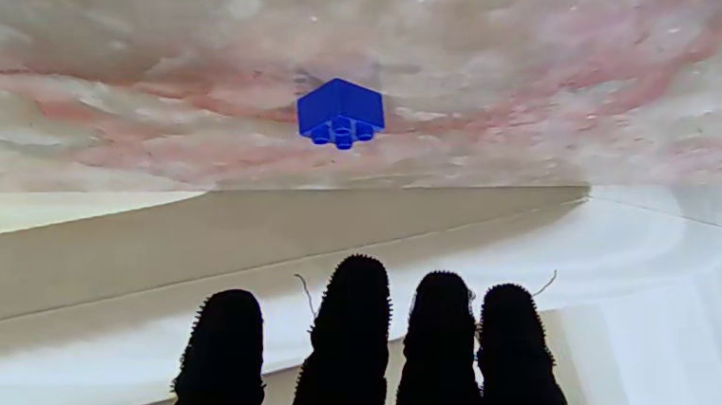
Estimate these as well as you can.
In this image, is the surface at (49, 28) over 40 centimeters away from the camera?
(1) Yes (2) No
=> (2)
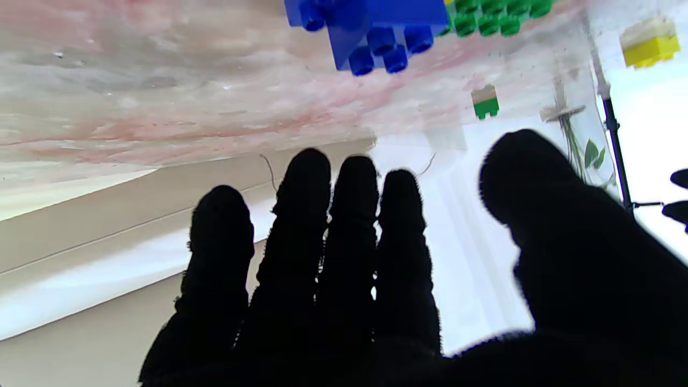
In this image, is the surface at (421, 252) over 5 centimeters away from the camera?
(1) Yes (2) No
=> (1)
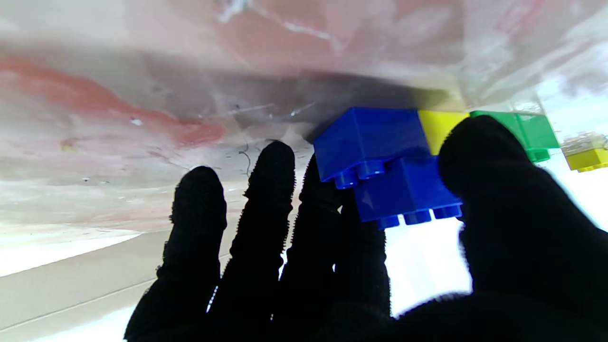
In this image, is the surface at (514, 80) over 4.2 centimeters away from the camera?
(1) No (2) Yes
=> (2)
